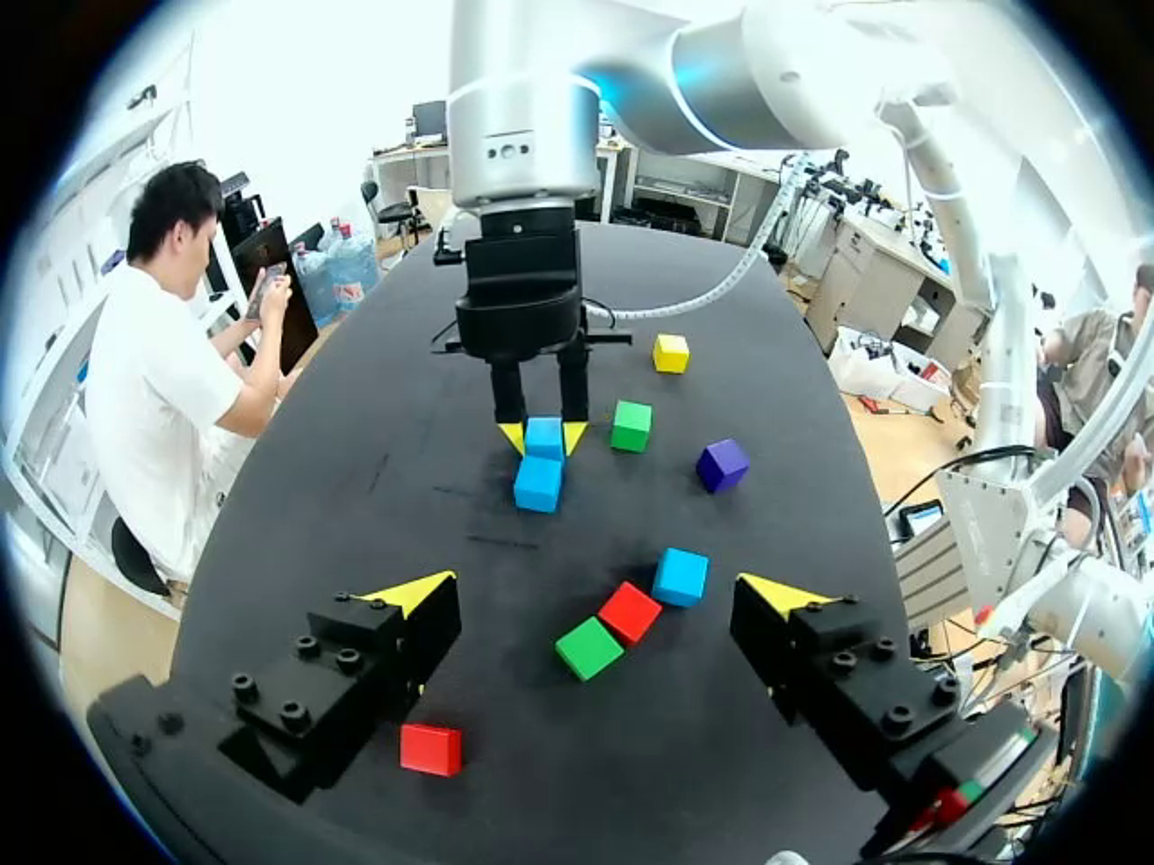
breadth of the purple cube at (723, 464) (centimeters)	4.2
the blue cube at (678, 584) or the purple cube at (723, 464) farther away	purple cube
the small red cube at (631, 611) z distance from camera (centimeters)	22.2
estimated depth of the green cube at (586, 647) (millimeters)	205
